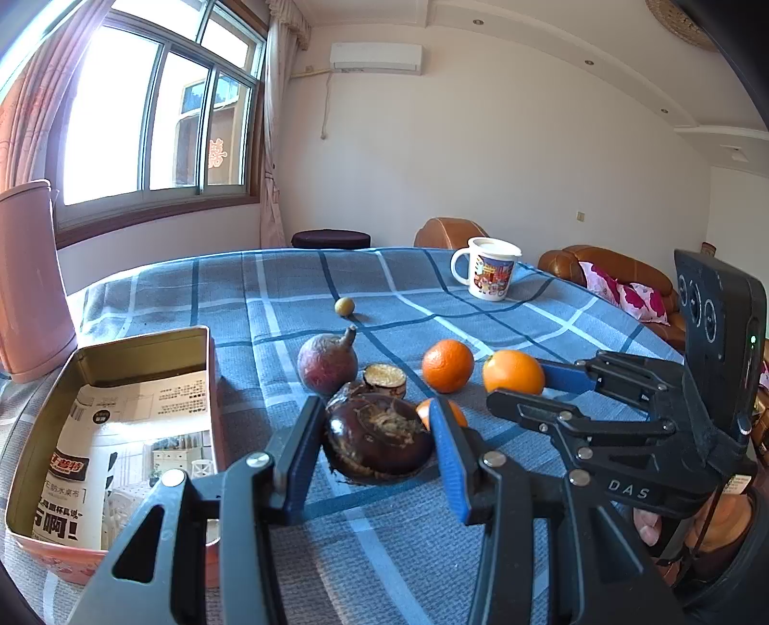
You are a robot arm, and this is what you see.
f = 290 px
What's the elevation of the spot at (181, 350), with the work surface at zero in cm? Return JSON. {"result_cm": 2.7}
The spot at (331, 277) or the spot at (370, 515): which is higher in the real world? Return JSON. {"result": "spot at (331, 277)"}
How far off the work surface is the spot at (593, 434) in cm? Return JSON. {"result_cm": 7.5}
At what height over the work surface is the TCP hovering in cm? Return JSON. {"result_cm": 6.7}
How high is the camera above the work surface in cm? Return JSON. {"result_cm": 15.5}
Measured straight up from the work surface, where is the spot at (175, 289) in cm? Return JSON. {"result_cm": 3.0}
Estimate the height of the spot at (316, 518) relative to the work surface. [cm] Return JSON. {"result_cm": 0.0}
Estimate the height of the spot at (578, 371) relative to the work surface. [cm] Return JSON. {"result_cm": 7.4}
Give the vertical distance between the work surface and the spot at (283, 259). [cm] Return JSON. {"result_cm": 4.9}
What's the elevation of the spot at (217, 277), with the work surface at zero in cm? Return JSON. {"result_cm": 3.6}
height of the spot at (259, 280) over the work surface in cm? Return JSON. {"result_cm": 2.7}
